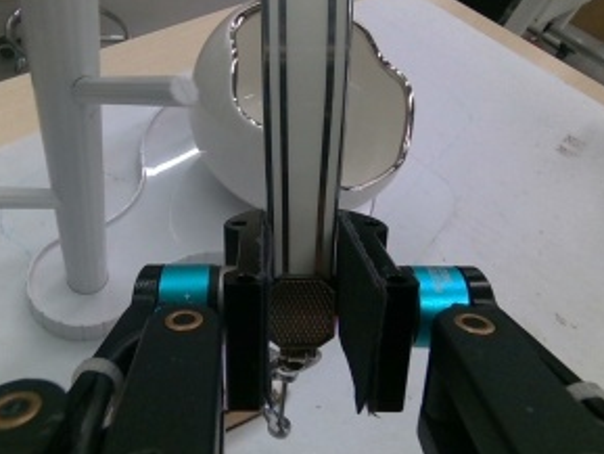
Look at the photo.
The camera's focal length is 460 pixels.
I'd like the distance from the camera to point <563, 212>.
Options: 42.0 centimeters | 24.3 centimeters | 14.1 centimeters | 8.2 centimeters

42.0 centimeters

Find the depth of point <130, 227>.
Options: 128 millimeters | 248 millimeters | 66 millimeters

248 millimeters

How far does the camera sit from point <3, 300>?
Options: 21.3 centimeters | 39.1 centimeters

21.3 centimeters

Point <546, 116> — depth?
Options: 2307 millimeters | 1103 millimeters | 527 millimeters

527 millimeters

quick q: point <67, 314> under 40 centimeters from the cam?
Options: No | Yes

Yes

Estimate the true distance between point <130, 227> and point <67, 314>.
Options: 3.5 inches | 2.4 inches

2.4 inches

